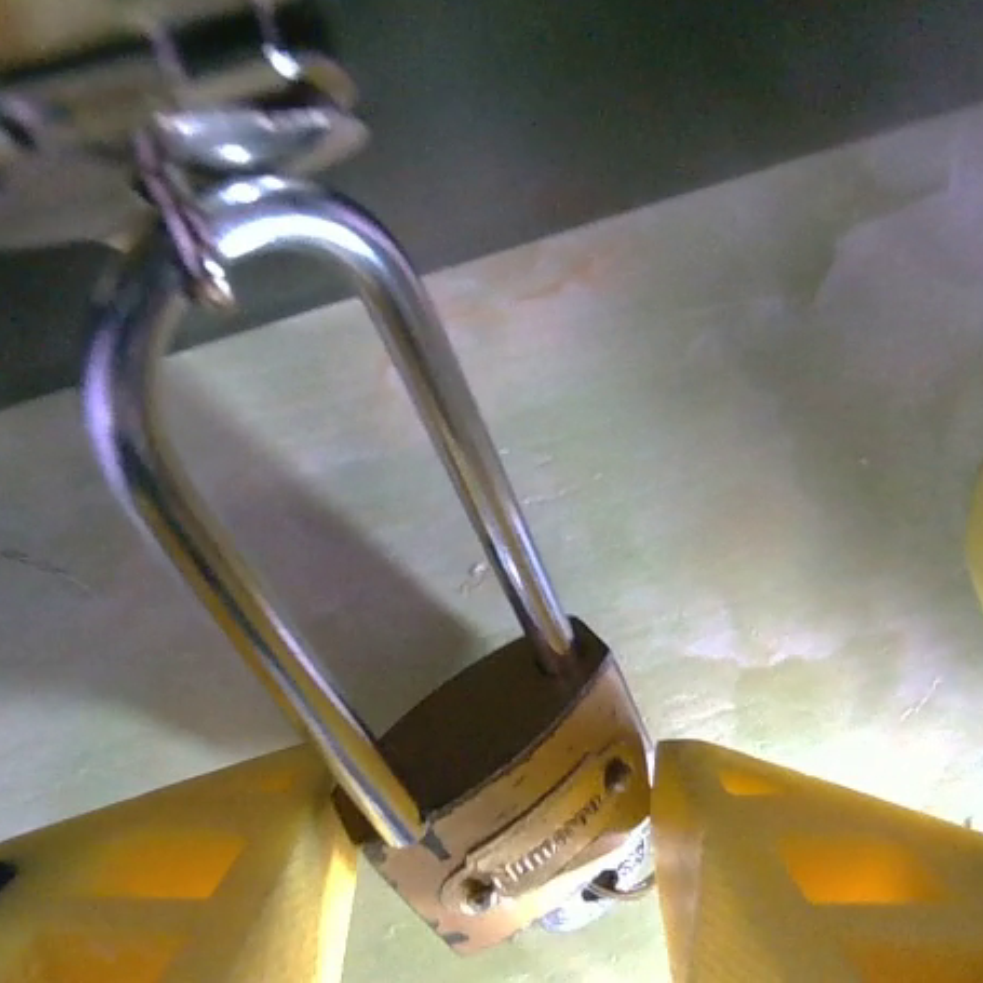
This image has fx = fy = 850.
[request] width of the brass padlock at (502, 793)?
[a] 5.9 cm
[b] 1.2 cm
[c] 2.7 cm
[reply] c
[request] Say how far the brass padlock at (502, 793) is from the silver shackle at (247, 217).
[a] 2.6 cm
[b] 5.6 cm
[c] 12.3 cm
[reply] b
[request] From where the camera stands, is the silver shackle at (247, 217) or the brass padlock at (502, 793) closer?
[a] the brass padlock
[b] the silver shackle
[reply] b
